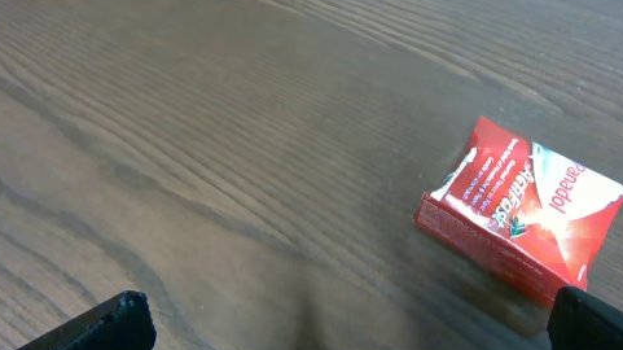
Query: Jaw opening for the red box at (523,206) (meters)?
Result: ~0.076 m
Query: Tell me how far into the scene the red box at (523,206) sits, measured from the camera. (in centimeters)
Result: ~20.3 cm
